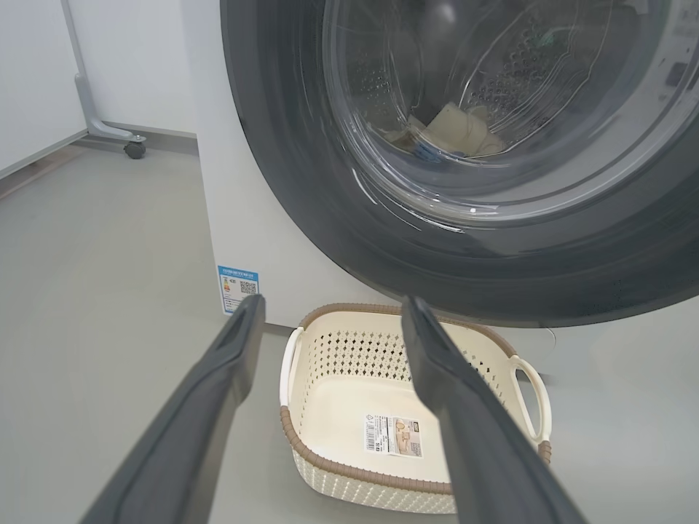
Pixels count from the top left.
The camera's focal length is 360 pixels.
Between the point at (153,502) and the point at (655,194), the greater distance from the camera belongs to the point at (655,194).
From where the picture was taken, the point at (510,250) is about 41 cm away.
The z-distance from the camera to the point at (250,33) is 31 cm.
